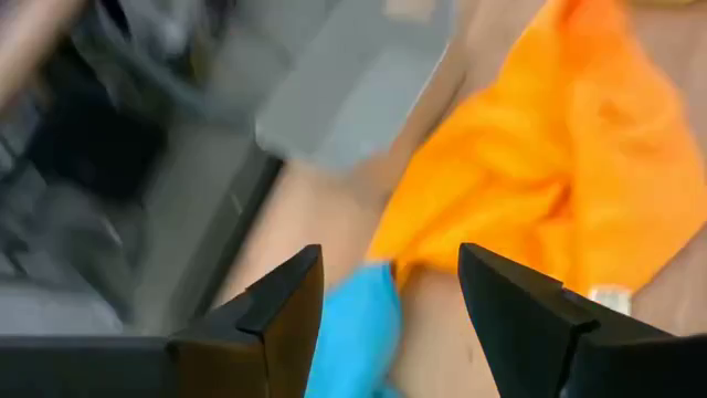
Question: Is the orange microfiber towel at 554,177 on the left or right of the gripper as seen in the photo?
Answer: right

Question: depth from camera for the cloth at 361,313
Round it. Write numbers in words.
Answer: eleven inches

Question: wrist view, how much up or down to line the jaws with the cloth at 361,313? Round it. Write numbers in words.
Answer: five inches down

